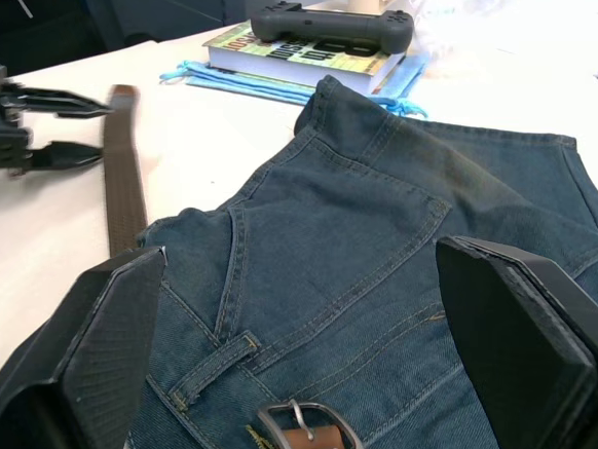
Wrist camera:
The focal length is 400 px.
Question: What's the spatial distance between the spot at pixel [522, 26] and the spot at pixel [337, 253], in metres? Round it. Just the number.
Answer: 0.49

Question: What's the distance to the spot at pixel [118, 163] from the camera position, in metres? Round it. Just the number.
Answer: 0.39

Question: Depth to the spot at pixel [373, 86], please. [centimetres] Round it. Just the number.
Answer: 48

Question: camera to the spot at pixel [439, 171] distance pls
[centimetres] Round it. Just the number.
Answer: 33

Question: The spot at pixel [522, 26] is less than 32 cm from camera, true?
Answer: No

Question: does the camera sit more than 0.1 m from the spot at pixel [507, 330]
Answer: No

